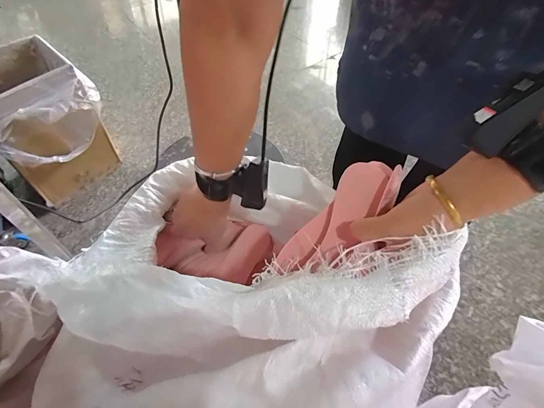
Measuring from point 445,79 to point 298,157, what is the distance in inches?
24.74

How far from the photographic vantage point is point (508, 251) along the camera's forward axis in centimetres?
82.9

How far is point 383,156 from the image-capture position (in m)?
0.786

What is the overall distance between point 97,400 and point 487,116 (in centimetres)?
49.0

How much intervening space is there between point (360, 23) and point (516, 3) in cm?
20.0

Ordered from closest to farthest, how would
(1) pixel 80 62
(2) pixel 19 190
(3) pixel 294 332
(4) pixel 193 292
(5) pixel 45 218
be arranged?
(3) pixel 294 332, (4) pixel 193 292, (5) pixel 45 218, (2) pixel 19 190, (1) pixel 80 62

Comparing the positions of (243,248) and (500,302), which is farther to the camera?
(500,302)

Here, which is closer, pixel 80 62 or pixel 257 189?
pixel 257 189

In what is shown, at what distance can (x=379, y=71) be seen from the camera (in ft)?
1.716

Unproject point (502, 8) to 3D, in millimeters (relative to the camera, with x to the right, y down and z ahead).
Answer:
(288, -245, 409)

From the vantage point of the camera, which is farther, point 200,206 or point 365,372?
point 200,206

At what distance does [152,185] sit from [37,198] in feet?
2.728

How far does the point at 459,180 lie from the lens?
0.990 feet

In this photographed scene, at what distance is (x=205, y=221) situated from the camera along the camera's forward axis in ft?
1.569

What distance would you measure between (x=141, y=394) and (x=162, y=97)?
4.108 feet

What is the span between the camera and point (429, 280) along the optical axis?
301mm

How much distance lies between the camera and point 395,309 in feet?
0.946

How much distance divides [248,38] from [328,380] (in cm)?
32.2

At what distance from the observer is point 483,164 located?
0.291 meters

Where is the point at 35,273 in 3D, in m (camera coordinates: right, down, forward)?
(-0.368, 0.108, 0.460)

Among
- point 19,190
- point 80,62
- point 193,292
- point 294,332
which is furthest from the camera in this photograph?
point 80,62

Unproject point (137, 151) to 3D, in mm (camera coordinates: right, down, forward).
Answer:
(-488, -188, 1092)

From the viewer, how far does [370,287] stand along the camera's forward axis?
28.6 cm
